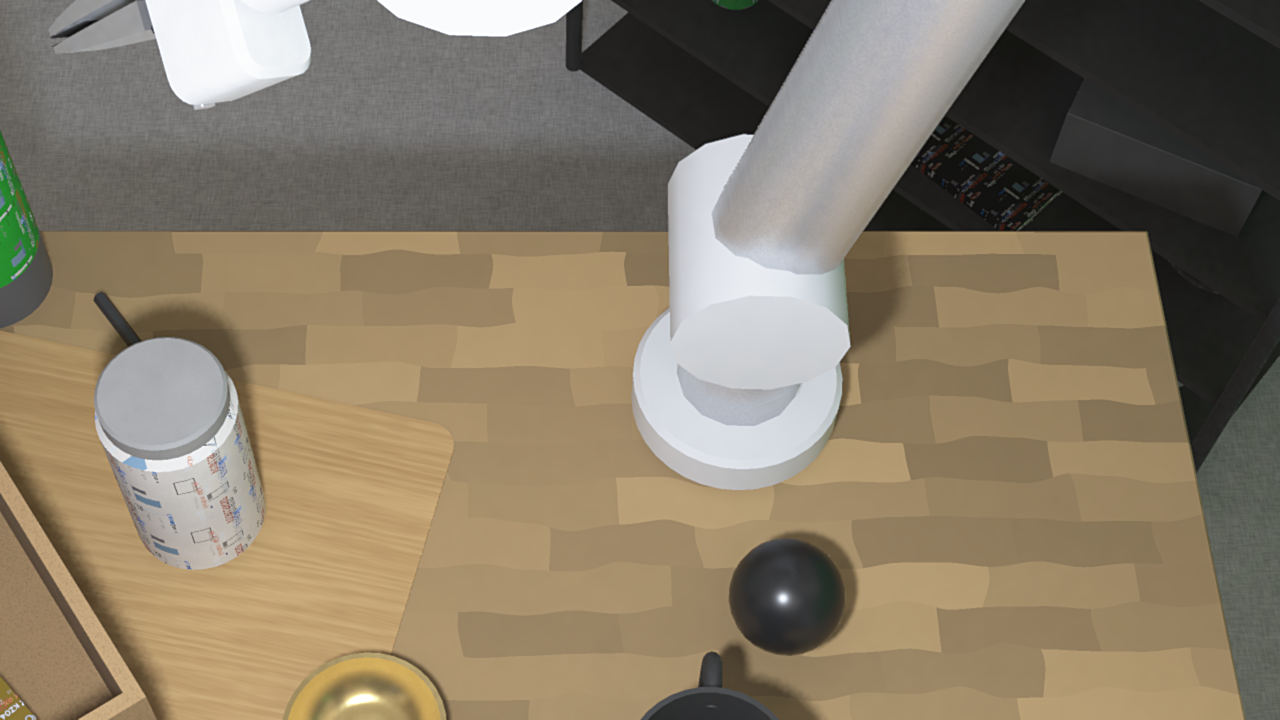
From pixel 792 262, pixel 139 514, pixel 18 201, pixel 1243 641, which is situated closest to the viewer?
pixel 792 262

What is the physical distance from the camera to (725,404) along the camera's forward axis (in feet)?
3.721

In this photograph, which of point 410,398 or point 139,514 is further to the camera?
point 410,398

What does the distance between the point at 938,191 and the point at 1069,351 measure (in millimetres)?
773

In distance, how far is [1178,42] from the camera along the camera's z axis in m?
1.707

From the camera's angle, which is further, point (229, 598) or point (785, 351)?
point (229, 598)

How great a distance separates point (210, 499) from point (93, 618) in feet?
0.466

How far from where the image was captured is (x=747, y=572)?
1081mm

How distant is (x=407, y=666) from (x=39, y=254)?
14.18 inches

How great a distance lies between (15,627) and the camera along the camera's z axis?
3.608 ft

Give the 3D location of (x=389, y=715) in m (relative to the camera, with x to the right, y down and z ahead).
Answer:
(-0.140, 0.199, 1.081)

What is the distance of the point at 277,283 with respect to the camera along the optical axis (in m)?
1.234

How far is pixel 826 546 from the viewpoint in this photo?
115.3cm

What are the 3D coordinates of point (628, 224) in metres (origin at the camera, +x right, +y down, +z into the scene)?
(-0.013, -0.151, 2.145)

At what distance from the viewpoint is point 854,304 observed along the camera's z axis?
4.082 feet

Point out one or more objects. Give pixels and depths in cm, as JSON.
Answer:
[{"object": "jar", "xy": [180, 452], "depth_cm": 101.0}]

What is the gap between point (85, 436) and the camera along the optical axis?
116.9cm

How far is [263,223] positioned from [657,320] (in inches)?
40.64
